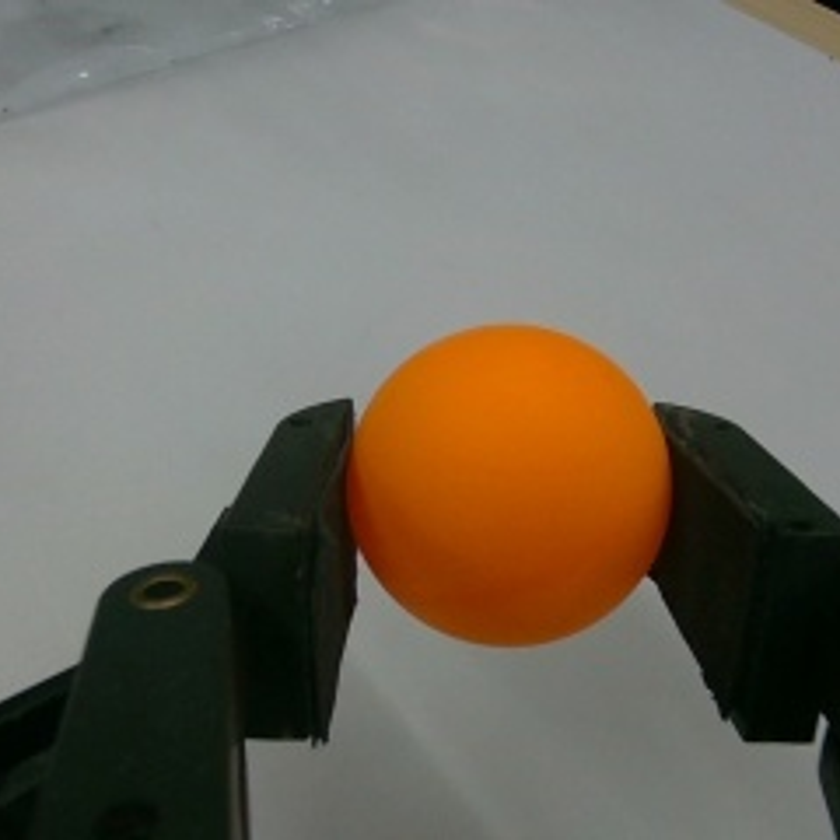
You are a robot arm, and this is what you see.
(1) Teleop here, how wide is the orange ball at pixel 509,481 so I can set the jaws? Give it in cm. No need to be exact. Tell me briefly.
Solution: The width across the orange ball at pixel 509,481 works out to 3 centimeters.
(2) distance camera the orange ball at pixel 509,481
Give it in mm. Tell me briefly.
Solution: The orange ball at pixel 509,481 lies at roughly 74 millimeters from the camera.
